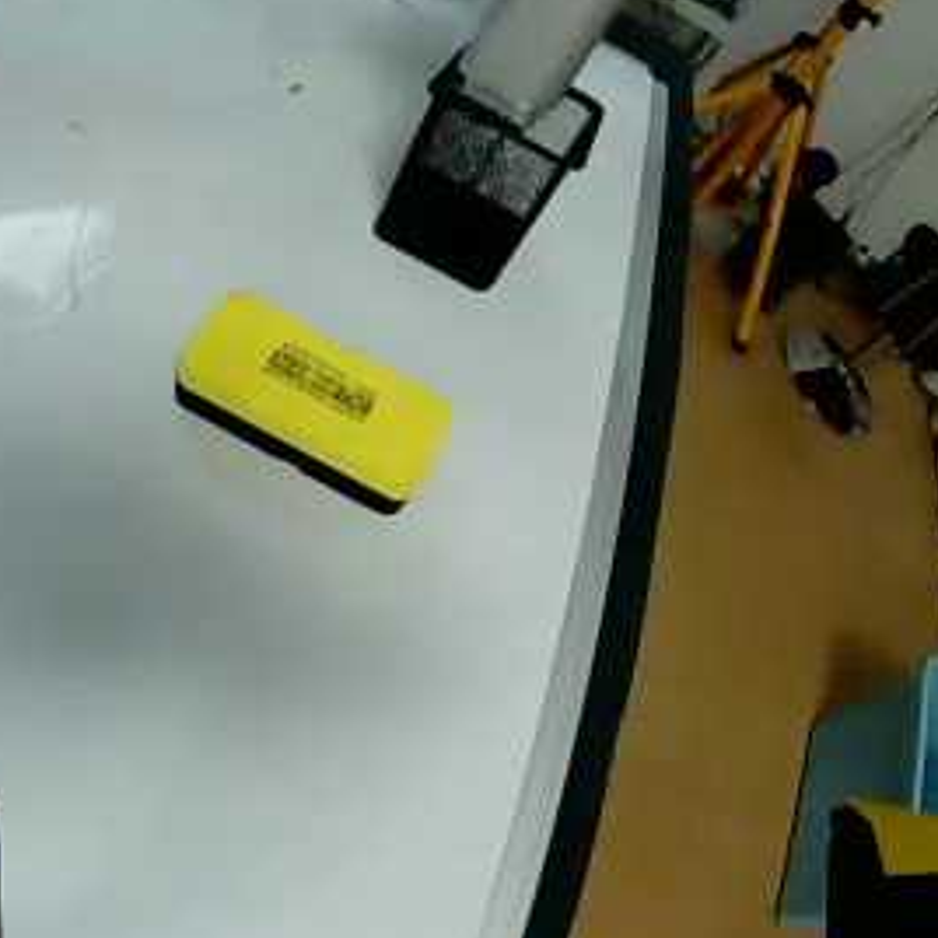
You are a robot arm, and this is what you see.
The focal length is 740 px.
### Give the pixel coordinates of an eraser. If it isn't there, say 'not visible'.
<309, 397>

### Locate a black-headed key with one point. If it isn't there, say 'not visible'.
not visible

